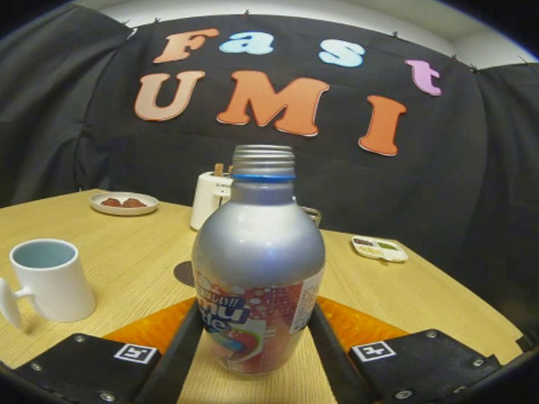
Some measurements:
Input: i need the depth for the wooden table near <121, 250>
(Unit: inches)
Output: 15.9
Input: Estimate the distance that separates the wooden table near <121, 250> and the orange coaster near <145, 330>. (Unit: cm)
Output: 35.9
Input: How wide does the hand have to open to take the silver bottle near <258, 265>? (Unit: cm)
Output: 6.2
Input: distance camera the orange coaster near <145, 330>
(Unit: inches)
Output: 3.8
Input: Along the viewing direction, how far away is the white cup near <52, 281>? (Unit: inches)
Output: 6.2
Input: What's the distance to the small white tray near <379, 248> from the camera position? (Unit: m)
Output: 0.613
